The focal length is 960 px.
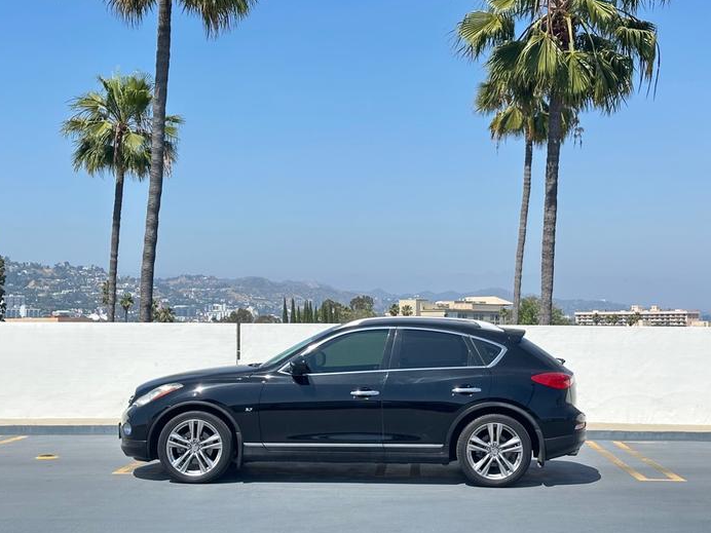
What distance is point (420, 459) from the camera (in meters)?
9.09

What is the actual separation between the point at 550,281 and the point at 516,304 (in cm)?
1436

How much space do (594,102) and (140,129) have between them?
1955 cm

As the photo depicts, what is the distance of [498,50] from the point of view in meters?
18.3

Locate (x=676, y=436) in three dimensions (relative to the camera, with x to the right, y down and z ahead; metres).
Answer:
(4.39, 2.33, 13.02)

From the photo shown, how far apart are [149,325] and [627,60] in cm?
1049

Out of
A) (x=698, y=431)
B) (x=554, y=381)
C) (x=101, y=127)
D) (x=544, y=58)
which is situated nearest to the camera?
(x=554, y=381)

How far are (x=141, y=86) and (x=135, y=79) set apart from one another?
1.09 feet

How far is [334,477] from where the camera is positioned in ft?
31.9

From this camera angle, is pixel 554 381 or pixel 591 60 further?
pixel 591 60

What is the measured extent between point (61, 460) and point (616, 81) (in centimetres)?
1256

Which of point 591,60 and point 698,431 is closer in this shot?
point 698,431

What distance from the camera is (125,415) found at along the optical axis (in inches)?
370

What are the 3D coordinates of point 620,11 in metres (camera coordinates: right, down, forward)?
(5.16, -4.97, 18.64)

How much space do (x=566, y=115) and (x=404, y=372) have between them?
1864cm

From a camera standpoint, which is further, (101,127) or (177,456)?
(101,127)

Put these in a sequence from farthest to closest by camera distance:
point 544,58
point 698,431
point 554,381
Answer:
1. point 544,58
2. point 698,431
3. point 554,381

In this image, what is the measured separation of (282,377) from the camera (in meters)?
9.23

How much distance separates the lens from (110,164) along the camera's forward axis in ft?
112

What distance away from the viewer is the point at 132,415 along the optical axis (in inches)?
366

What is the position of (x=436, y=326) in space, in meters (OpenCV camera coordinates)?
(0.80, 0.59, 9.53)

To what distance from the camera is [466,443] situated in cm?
905

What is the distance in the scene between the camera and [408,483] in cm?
942
